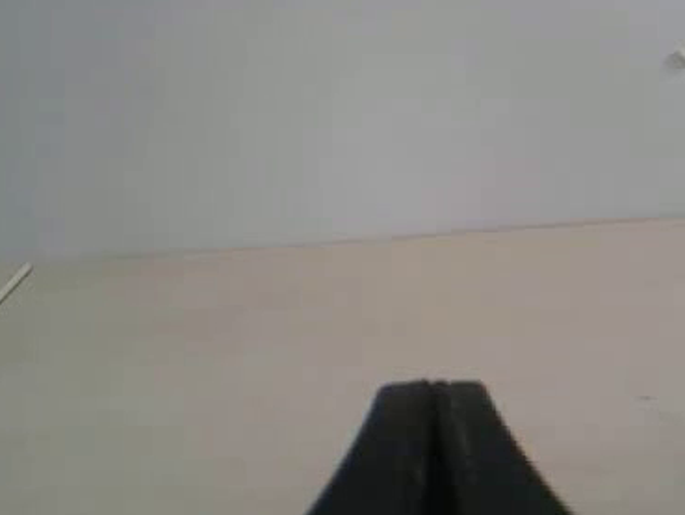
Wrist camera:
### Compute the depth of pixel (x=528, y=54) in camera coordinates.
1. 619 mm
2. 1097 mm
1

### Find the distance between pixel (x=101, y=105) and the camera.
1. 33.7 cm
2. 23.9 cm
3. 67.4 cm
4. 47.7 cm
3

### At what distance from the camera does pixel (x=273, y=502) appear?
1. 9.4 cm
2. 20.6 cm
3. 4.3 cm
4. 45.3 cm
4

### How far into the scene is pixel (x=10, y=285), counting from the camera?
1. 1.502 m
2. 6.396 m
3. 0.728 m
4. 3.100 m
3

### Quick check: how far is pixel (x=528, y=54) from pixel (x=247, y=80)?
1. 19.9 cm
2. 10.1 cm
1

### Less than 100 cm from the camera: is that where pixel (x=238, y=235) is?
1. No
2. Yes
2

